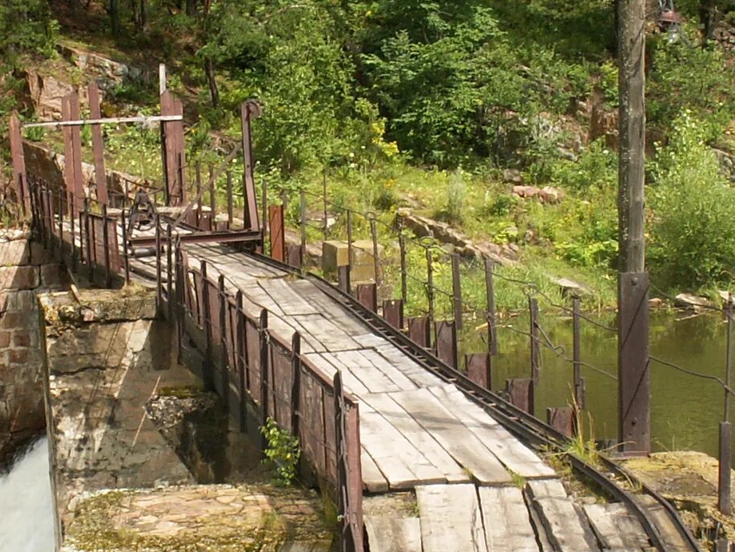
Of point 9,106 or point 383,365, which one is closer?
point 383,365

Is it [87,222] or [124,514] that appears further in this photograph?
[87,222]

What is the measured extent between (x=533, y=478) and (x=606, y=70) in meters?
29.2

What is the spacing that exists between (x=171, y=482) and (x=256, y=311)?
195cm

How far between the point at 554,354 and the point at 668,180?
21.4 ft

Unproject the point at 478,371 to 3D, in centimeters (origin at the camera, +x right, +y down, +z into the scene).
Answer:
(85, 74, 1061)

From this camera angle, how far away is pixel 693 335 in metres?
26.8

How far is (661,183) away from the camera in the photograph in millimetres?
30922

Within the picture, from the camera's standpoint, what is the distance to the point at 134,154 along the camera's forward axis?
1187 inches

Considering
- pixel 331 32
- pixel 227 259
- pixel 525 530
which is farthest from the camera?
pixel 331 32

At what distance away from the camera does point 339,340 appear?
40.6ft

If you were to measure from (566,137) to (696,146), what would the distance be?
3804 mm

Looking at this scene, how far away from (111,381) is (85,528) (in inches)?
236

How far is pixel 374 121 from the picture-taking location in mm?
33799

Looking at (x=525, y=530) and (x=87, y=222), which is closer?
(x=525, y=530)

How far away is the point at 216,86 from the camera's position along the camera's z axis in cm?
3381

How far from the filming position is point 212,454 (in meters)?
12.6

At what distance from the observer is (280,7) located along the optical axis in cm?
3488

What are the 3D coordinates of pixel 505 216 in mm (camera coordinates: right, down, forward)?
(3042, -1302, 30816)

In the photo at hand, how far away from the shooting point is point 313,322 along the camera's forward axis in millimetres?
13187

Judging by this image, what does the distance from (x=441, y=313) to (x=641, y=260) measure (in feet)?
51.7

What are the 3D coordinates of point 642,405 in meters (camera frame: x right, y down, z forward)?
(1.76, 0.83, 8.84)

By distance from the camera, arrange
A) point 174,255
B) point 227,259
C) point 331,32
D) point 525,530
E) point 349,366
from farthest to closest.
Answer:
point 331,32, point 227,259, point 174,255, point 349,366, point 525,530
